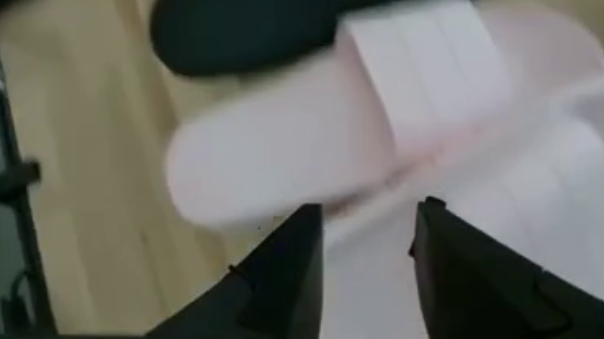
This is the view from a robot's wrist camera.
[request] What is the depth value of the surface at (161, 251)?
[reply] The scene depth at the surface at (161, 251) is 507mm.
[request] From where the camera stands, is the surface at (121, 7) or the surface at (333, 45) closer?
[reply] Weighing the surface at (121, 7) against the surface at (333, 45) for camera distance, the nearer is the surface at (333, 45).
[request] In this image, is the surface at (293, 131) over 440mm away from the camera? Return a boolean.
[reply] False
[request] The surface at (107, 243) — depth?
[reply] By my estimate, the surface at (107, 243) is 527mm from the camera.
